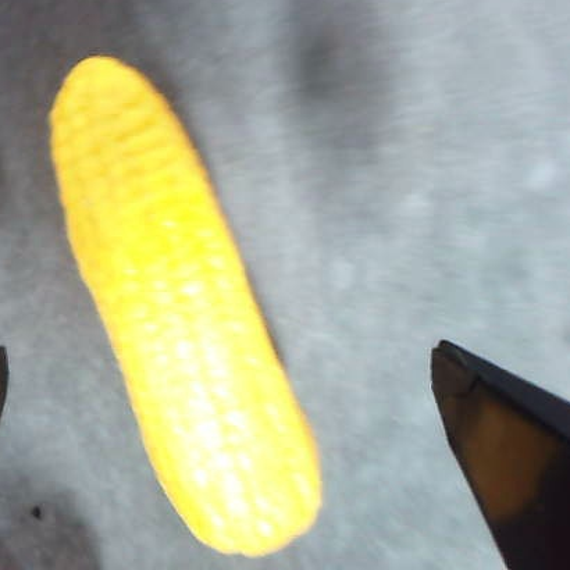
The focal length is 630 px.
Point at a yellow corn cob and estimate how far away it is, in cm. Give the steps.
Position in the image: (228, 438)
Endpoints: (109, 334), (247, 278)
Size in the image = √((247 - 109)² + (334 - 278)²) = 149 px
Real size ≈ 3.8 cm
Depth = focal length × real size / size in the image = 630 × 3.8 / 149 = 16.1 cm
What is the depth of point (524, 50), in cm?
21.6
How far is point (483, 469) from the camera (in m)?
0.113
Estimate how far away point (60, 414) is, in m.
0.186
